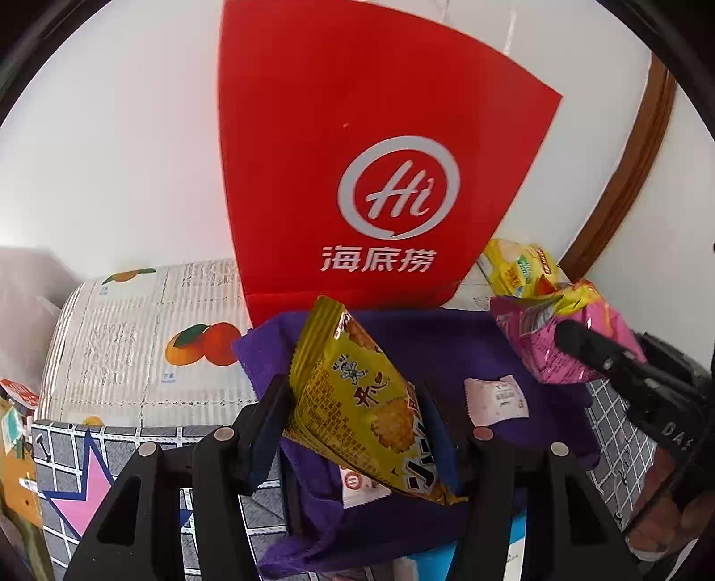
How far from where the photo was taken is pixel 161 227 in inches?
9.94

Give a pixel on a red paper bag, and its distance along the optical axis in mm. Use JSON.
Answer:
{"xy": [375, 170], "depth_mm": 149}

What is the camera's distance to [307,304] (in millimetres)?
244

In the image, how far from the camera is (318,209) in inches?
6.62

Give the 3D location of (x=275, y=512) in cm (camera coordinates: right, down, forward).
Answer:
(-5.8, 15.5, 16.2)

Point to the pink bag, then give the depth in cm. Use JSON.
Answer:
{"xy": [549, 330], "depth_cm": 12.2}

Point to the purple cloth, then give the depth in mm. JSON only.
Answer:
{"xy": [447, 339], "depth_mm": 276}

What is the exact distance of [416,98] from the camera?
11.3 centimetres

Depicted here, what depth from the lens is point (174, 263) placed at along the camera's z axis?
29.4 cm

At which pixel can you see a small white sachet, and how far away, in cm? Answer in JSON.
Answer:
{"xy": [496, 400], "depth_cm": 23.4}

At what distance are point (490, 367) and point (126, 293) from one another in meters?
0.435

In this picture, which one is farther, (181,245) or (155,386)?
(181,245)

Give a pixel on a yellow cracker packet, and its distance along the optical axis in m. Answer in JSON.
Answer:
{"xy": [357, 397], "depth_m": 0.088}

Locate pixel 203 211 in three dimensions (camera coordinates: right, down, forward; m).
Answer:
(-0.163, -0.108, 0.257)

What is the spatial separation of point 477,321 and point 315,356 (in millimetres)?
238

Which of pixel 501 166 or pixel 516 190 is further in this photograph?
pixel 516 190

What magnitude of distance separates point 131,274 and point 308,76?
32.2cm

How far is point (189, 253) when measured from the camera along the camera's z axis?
11.48 inches

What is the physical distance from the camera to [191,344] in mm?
238

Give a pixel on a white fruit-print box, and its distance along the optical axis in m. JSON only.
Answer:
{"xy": [133, 339], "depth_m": 0.222}

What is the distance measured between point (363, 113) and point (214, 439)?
0.519 feet

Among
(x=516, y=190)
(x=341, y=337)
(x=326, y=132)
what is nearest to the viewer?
(x=341, y=337)

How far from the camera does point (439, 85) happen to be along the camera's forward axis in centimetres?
10.7
